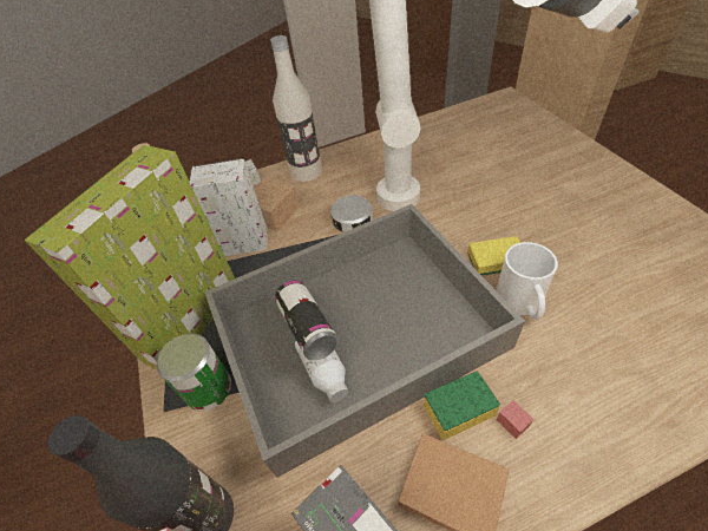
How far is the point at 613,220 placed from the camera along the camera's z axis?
82.8cm

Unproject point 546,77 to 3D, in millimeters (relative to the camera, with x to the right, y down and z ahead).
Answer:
(739, -721, 1651)

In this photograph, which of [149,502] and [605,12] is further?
[605,12]

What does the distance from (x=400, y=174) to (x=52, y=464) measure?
159.1cm

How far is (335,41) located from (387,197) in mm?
1700

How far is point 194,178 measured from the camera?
736 mm

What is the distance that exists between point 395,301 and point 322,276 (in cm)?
14.7

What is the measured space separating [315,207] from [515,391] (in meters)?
0.54

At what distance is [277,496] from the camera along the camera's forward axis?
560 millimetres

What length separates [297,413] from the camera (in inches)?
24.68

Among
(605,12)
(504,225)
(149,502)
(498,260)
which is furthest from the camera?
(504,225)

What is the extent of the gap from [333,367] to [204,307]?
0.26m

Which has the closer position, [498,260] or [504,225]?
[498,260]

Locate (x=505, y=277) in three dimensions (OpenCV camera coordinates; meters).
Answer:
(0.238, 0.019, 0.676)

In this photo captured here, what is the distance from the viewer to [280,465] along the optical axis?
55.1cm

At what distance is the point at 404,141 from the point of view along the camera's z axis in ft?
2.54

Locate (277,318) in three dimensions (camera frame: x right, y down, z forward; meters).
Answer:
(-0.133, 0.091, 0.742)

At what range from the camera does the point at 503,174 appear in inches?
37.23

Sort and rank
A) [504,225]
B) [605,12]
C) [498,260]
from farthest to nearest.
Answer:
[504,225]
[498,260]
[605,12]

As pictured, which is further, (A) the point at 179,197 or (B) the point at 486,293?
(B) the point at 486,293

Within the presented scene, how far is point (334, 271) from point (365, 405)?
303mm

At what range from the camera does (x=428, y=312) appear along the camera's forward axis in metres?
0.72

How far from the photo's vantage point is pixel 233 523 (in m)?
0.54
